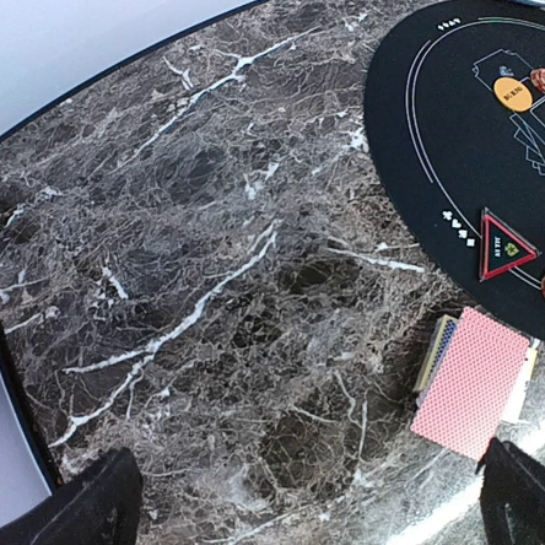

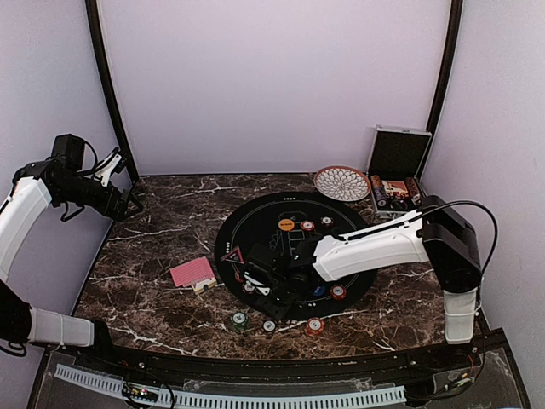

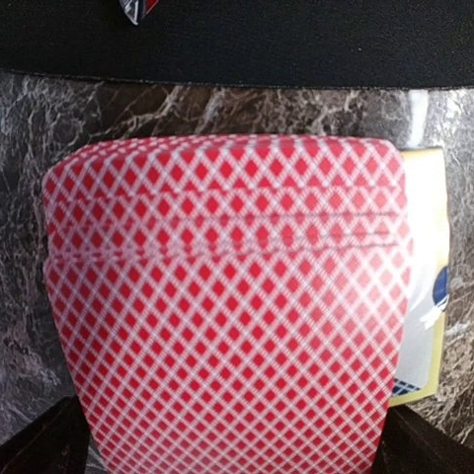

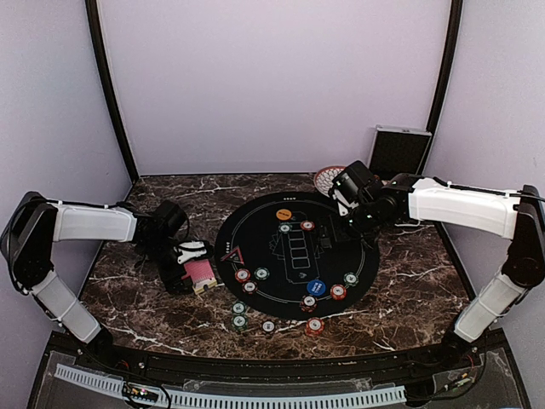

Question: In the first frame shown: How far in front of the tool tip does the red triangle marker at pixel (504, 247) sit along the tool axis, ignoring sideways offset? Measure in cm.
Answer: For the fingertips to be even with the red triangle marker at pixel (504, 247), the arm must advance 26.3 cm.

